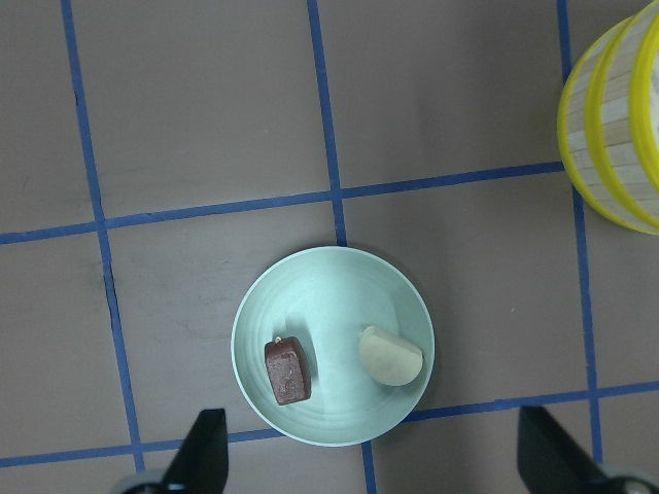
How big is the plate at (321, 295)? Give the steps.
True span ≈ 19.8 cm
Edges: (261, 275), (403, 417)
Apparent span = √((403 - 261)² + (417 - 275)²) = 201 px
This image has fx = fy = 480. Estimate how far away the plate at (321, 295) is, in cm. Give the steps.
Depth = focal length · true span / apparent span = 480 · 19.8 / 201 = 47.3 cm
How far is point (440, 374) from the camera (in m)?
0.494
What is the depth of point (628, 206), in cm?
40.3
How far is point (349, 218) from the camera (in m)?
0.481
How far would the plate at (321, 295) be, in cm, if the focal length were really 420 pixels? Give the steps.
Depth = focal length · true span / apparent span = 420 · 19.8 / 201 = 41.4 cm
